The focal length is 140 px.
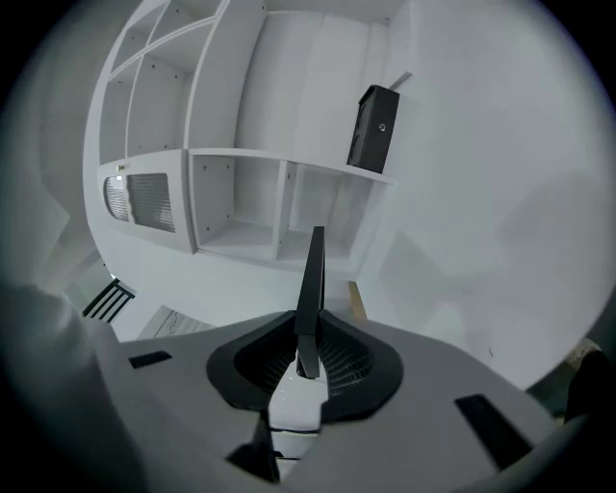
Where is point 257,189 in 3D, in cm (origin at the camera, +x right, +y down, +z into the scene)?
(-19.8, -20.9, 51.9)

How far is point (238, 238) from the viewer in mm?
458

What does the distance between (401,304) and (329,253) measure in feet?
0.954

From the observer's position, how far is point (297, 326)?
98 mm

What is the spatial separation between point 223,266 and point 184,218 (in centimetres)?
49.3

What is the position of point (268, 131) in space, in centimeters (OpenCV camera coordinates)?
(-14.6, -40.0, 43.0)

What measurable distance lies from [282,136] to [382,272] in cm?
53.0

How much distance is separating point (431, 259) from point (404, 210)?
118 mm

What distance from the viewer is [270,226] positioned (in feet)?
1.906

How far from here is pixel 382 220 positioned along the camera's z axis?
32.5 cm

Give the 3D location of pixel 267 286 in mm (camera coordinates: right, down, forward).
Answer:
(-247, 250, 813)

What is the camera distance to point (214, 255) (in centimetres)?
39.3

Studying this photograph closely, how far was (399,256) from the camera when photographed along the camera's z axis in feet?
0.813

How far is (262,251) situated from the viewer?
1.380 feet

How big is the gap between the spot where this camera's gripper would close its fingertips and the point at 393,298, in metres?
0.220

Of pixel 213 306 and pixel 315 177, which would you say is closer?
pixel 315 177

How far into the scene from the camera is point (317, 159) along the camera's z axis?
280mm

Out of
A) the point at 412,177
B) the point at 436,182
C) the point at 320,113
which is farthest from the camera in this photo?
the point at 320,113

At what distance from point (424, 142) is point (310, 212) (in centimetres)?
43.8

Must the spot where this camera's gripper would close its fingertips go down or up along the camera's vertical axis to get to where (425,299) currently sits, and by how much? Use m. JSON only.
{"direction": "down", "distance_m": 0.028}

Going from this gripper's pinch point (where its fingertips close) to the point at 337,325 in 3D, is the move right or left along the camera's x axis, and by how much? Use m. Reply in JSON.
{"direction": "right", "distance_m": 0.025}

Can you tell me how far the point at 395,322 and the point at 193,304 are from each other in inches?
58.27

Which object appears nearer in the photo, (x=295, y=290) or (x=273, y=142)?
(x=273, y=142)

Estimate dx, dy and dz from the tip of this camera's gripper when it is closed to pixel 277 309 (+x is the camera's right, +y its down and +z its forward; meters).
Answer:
(-0.211, 0.402, 0.834)

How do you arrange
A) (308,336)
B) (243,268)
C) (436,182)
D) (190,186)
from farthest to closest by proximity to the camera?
(243,268) → (190,186) → (436,182) → (308,336)

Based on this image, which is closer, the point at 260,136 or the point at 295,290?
the point at 260,136

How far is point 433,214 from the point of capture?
0.586ft
